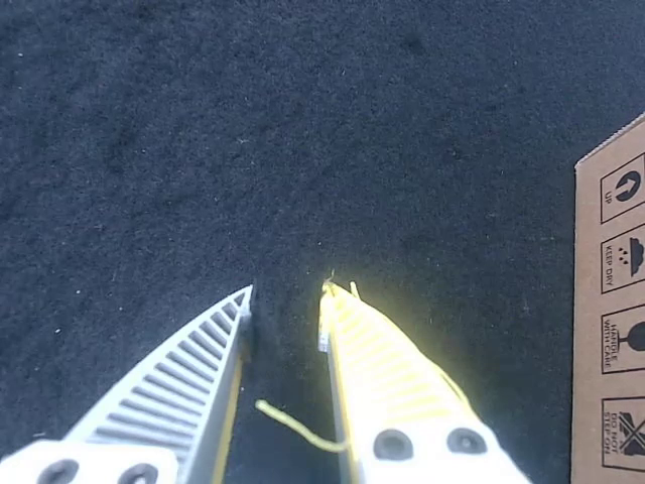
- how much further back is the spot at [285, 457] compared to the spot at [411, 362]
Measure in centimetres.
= 6.2
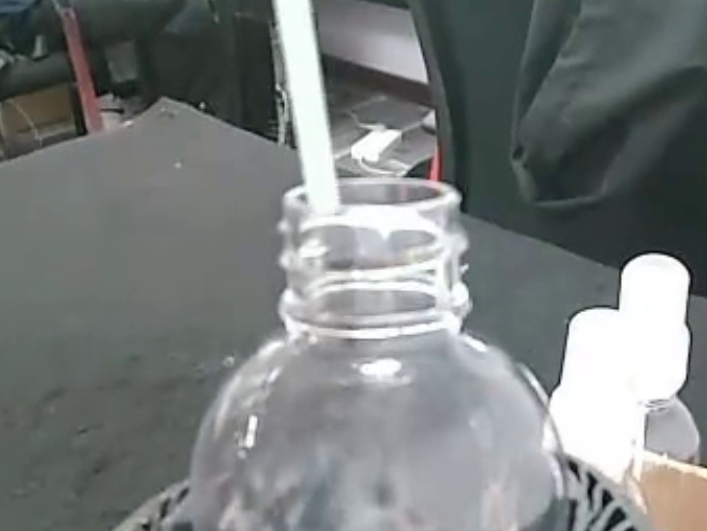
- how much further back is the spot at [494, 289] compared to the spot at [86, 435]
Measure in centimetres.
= 8.6
